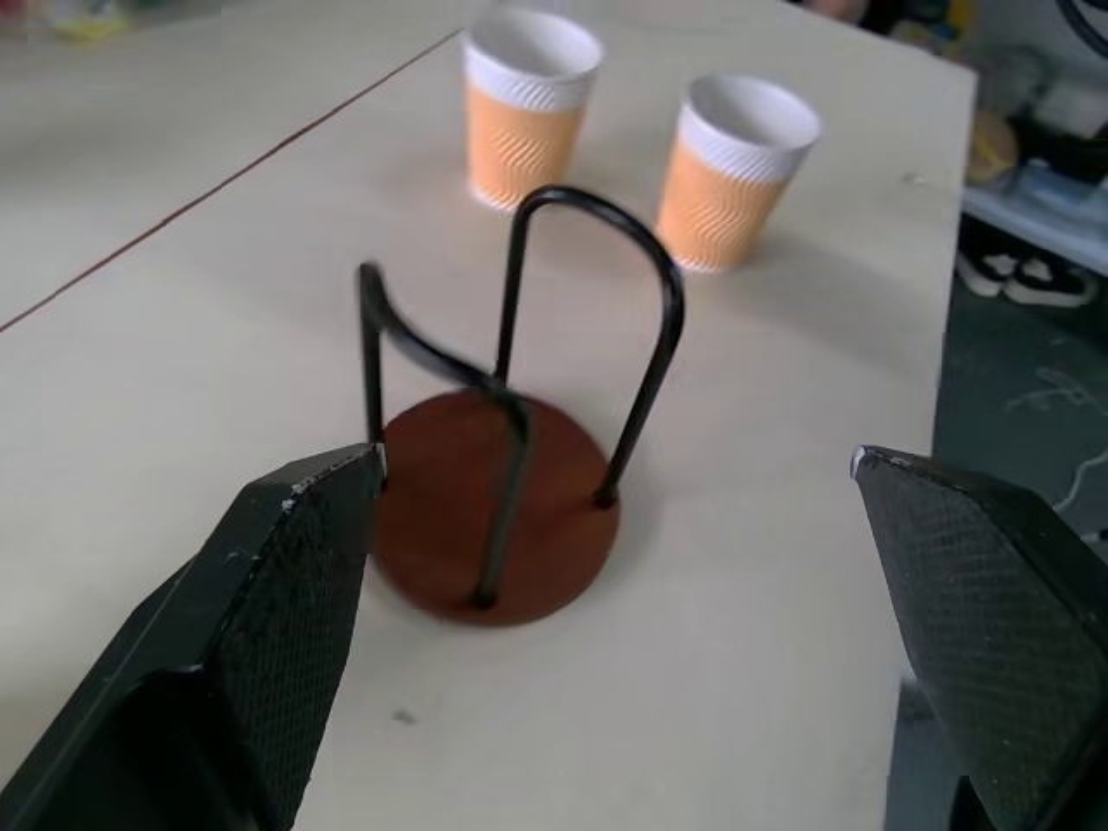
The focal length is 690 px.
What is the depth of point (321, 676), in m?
0.078
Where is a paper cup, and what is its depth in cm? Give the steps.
Pixel: (724, 177)
Endpoints: (676, 142), (777, 203)
Size in the image = sqrt((777 - 676)^2 + (203 - 142)^2) = 118 px
Real size ≈ 6.3 cm
Depth = focal length * real size / size in the image = 690 * 6.3 / 118 = 36.8 cm
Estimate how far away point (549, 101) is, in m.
0.335
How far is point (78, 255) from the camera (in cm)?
31.6
